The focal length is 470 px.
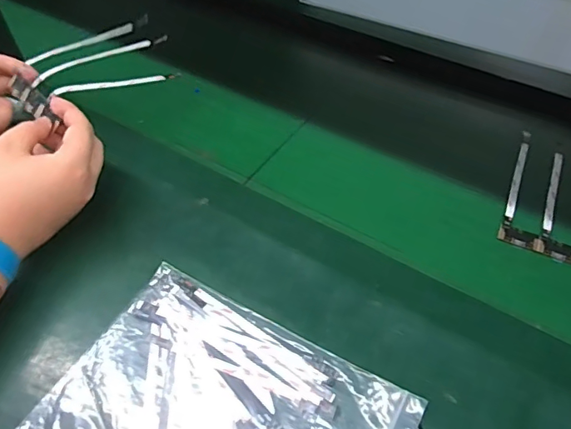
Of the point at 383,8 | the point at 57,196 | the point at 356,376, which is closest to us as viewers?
the point at 356,376

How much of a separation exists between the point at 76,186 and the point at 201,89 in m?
0.212

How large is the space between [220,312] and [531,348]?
25.7 cm

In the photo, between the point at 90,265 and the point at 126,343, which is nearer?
the point at 126,343

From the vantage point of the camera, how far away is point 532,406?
349mm

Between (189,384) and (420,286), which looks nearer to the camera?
(189,384)

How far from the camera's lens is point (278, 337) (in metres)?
0.381

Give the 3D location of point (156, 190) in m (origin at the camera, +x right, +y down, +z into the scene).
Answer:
(-0.129, -0.024, 0.470)

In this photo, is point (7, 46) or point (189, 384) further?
point (7, 46)

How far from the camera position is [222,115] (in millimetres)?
548

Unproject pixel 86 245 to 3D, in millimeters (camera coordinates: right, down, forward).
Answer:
(-183, 28, 438)

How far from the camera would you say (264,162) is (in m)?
0.520

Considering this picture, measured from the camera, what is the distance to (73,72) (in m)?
0.484

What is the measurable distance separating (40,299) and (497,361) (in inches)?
15.14

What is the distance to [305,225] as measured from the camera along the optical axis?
450 mm

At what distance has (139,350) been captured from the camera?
1.247ft

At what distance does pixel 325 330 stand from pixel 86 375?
189 millimetres

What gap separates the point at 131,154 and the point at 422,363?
1.118ft

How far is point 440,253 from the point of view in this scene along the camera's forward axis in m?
0.453

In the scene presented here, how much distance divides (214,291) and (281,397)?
10.8 centimetres

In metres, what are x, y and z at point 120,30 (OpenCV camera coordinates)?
(-0.191, -0.213, 0.544)

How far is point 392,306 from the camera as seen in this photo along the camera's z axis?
1.302ft

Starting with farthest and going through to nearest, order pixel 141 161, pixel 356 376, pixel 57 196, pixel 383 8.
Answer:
pixel 383 8, pixel 141 161, pixel 57 196, pixel 356 376
